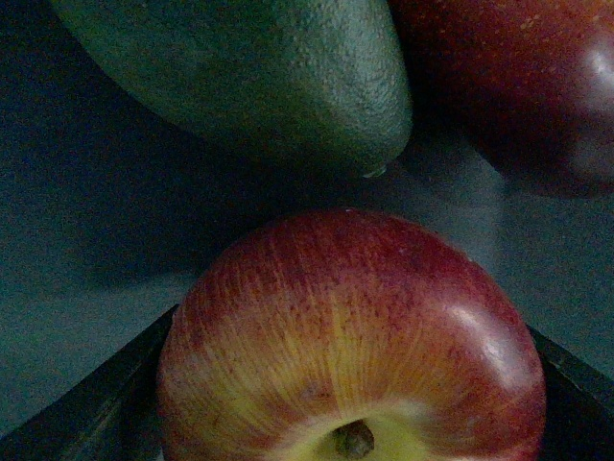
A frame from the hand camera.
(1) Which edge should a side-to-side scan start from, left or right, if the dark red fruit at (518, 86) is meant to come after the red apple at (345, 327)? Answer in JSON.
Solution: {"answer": "left"}
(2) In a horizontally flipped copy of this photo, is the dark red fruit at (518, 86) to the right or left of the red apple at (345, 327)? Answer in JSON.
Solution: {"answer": "left"}
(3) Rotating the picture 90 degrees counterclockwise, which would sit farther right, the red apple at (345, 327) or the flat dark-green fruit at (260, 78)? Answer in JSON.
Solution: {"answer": "the red apple"}
